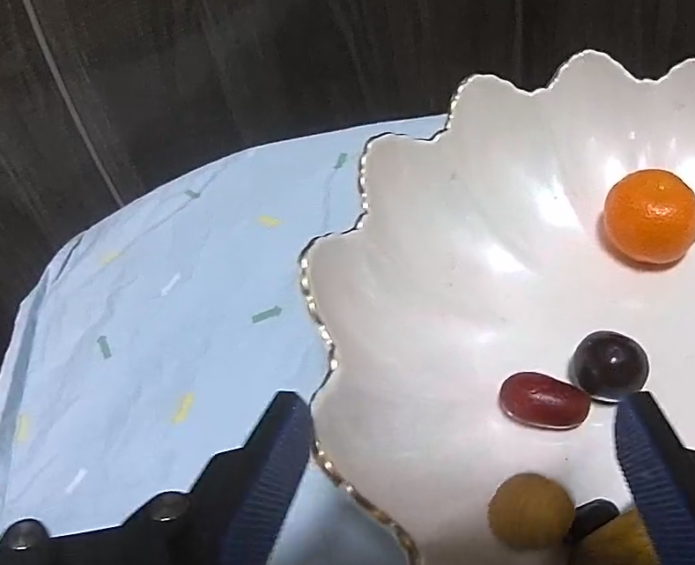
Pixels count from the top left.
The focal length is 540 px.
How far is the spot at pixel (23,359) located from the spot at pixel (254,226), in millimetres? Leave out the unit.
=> 153
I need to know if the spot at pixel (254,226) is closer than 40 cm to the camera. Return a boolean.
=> True
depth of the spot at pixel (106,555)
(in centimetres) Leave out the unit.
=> 7.2
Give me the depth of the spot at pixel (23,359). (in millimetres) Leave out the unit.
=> 260
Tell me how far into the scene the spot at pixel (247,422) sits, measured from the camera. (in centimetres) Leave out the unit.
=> 22.0
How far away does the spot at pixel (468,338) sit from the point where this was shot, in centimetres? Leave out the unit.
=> 21.4
